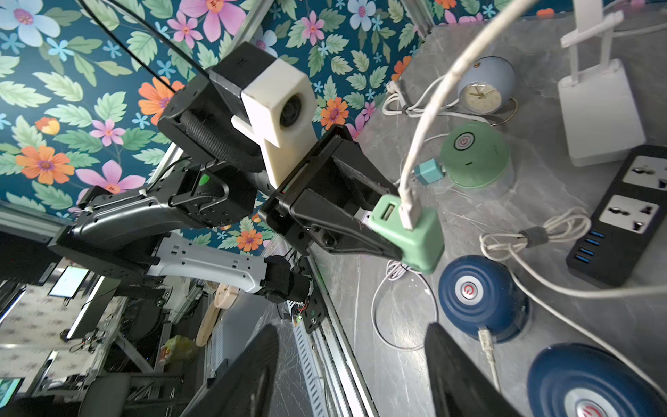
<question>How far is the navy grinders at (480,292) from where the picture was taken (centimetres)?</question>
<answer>25.3 cm.</answer>
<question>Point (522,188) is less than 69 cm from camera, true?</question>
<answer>Yes.</answer>
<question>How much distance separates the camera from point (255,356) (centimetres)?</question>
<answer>8.3 cm.</answer>
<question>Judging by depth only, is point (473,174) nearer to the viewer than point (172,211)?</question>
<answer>No.</answer>
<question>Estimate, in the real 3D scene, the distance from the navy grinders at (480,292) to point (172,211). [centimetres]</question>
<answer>35.5 cm.</answer>
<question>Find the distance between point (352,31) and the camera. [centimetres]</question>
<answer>68.4 cm.</answer>
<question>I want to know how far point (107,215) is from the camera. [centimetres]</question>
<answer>29.9 cm.</answer>
